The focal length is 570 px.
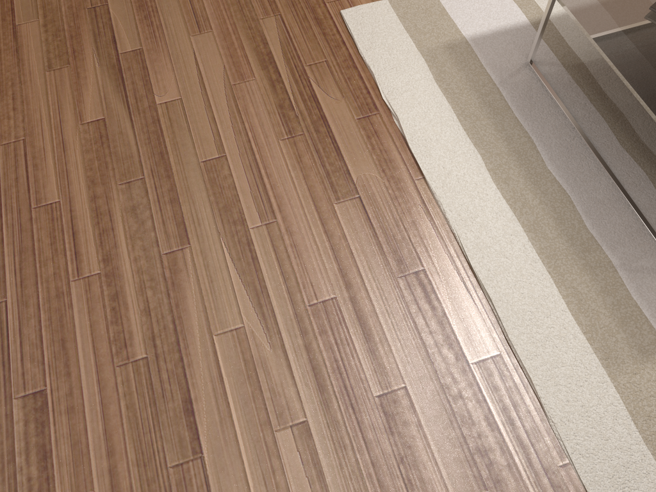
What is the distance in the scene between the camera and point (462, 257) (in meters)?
1.58

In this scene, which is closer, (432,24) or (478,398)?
(478,398)

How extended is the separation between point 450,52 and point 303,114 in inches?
22.4

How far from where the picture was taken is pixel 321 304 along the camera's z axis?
152cm

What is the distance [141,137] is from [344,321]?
91cm

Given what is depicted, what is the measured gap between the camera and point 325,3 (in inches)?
83.3

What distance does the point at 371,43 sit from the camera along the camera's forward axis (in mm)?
1991

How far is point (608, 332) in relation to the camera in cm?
145

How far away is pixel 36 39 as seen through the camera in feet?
6.79

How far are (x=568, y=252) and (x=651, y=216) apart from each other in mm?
282

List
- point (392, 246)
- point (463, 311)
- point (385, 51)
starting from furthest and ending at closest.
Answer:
1. point (385, 51)
2. point (392, 246)
3. point (463, 311)

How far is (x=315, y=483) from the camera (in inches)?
51.5

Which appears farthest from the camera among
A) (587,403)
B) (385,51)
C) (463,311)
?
(385,51)

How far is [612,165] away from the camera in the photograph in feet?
5.60

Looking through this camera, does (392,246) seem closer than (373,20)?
Yes

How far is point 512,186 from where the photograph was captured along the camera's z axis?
1.68 meters

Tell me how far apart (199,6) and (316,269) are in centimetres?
120

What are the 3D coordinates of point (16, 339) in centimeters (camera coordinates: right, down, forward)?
(-82, 25, 150)

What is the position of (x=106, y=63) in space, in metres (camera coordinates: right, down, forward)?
(-0.78, -0.64, 2.00)

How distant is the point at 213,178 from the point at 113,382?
0.66m

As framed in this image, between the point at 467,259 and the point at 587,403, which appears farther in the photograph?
the point at 467,259

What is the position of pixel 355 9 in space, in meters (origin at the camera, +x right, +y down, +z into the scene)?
(0.10, -0.87, 2.08)

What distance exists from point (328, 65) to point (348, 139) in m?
0.34
